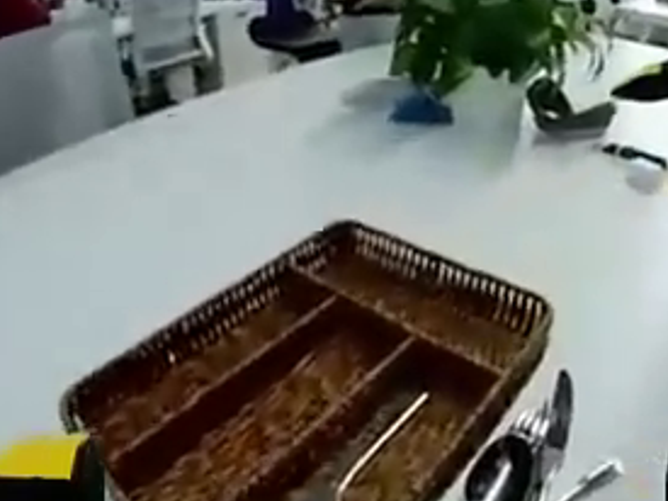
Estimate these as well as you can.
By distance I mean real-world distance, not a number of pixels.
- For the log: distance between pixel column 122, row 336 and pixel column 125, row 35?
- 275.0 cm.
- What distance is pixel column 309, row 198 from the camera at?
- 71.3 cm.
- Which object has the greater depth, pixel column 436, row 27 or pixel column 122, row 336?
- Pixel column 436, row 27.
- What's farther from the viewpoint: pixel column 125, row 35 or pixel column 146, row 351?
- Pixel column 125, row 35.
- distance camera pixel column 86, row 224
- 69.0 cm.
- If I'm looking through this camera, how far away is pixel column 32, row 407?
- 41.0 cm.
